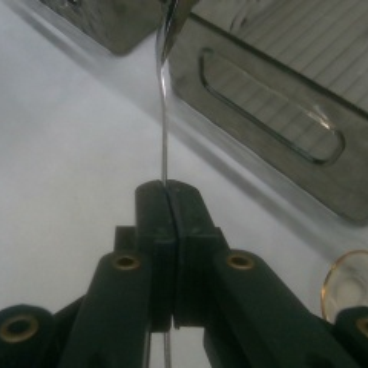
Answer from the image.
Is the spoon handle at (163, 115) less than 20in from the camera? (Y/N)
Y
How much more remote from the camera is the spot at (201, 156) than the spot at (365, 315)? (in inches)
Approximately 6.1in.
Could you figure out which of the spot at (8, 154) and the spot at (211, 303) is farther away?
The spot at (8, 154), I'd say.
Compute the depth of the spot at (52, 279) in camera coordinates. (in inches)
7.3in, roughly.
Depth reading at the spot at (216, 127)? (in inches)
That's 8.9in.
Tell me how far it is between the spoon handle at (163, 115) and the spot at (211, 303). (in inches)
The distance is about 6.8in.
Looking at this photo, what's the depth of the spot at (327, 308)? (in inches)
7.0in.
